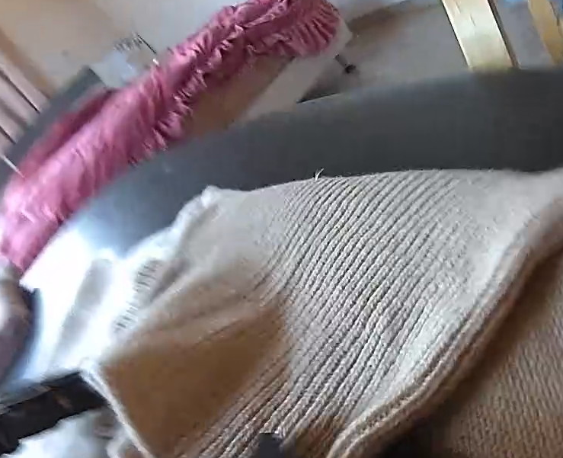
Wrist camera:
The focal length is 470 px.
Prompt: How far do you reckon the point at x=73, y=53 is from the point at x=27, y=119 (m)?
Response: approx. 0.65 meters

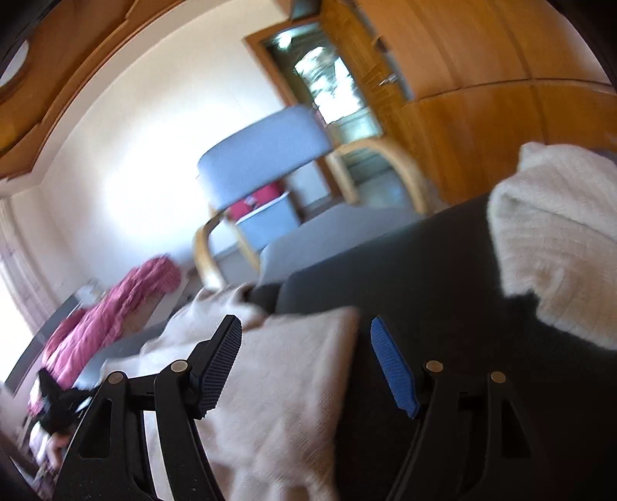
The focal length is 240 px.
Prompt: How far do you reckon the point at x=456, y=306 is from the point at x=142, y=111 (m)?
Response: approx. 3.02 meters

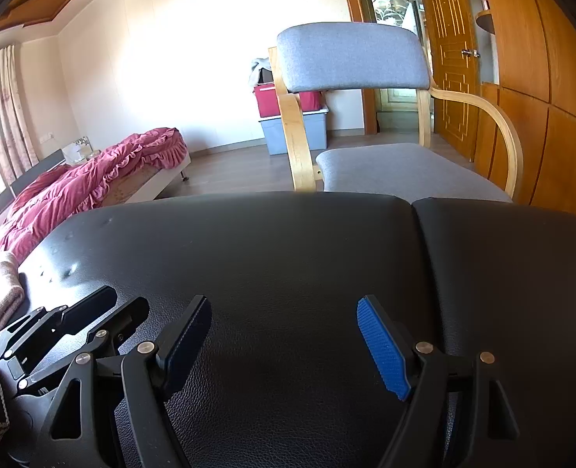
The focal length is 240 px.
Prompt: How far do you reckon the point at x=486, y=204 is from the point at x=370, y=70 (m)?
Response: approx. 0.52 meters

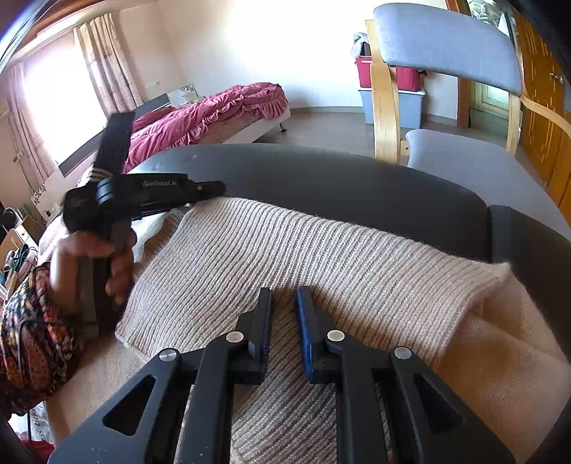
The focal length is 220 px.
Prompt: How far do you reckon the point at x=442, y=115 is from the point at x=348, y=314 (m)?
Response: approx. 2.36 meters

